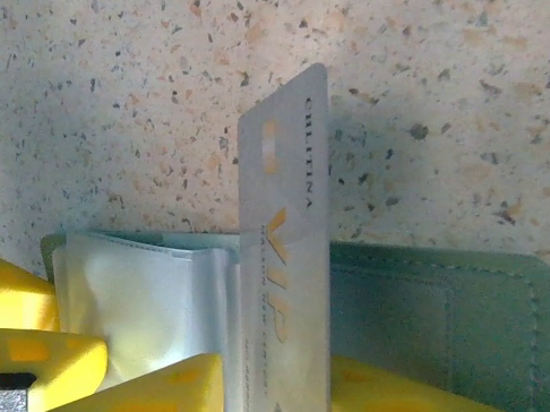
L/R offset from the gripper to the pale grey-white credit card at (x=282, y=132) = 3 millimetres to the right
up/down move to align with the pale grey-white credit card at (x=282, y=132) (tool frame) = 49 millimetres up
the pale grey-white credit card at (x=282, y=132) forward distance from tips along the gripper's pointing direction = 11 millimetres
